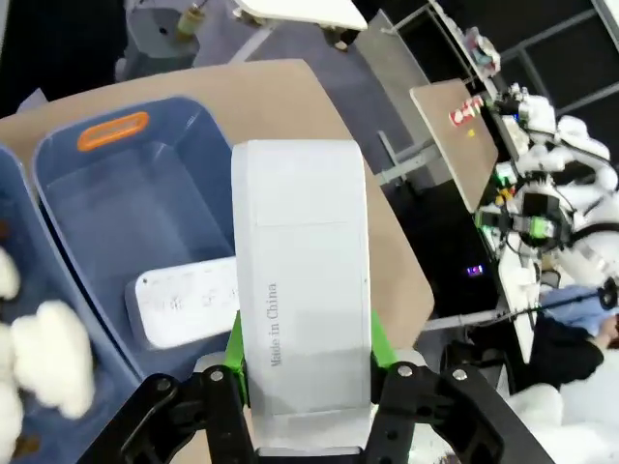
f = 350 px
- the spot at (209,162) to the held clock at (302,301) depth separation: 27 centimeters
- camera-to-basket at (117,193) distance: 34 centimeters
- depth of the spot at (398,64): 349 centimeters
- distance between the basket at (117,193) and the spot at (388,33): 427 centimeters
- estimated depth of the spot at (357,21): 102 centimeters
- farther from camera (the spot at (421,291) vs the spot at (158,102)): the spot at (421,291)
